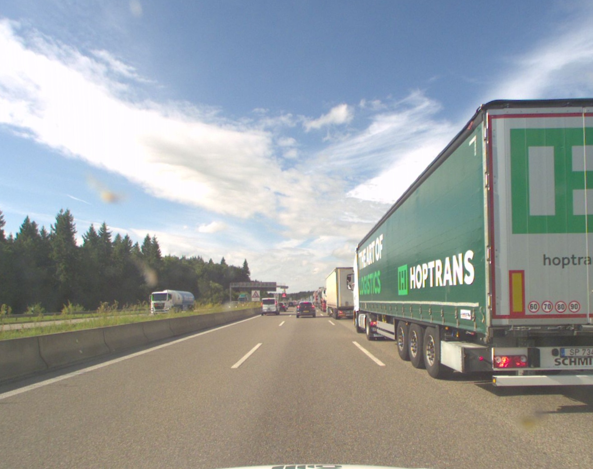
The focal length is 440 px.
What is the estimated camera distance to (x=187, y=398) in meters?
6.75

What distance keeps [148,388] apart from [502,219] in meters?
6.47

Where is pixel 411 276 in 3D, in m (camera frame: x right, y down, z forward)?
(2.52, 0.93, 9.53)

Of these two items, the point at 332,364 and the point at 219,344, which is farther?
the point at 219,344

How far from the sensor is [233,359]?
11503 mm

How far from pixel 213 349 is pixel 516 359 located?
10531 mm

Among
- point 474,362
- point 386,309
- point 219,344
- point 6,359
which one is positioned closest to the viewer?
point 474,362

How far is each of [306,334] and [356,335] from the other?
2.31 m

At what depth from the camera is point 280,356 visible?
39.4 ft

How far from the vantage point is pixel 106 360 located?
12049 mm

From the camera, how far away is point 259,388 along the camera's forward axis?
7.51m

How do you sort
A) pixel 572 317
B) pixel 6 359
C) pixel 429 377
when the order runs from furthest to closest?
pixel 6 359
pixel 429 377
pixel 572 317

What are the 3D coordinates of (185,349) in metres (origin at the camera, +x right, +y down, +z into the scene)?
(-3.75, 3.86, 14.41)

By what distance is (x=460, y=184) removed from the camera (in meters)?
6.25

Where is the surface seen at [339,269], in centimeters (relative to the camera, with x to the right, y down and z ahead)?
(324, 267, 3267)

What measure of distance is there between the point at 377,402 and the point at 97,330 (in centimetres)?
1078

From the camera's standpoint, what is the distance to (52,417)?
5808mm

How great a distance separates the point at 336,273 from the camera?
106ft

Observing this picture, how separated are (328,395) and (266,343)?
30.8 ft

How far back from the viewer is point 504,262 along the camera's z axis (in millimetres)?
5041

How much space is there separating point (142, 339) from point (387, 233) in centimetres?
1068

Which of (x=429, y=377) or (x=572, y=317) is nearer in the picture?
(x=572, y=317)

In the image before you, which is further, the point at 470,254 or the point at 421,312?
the point at 421,312
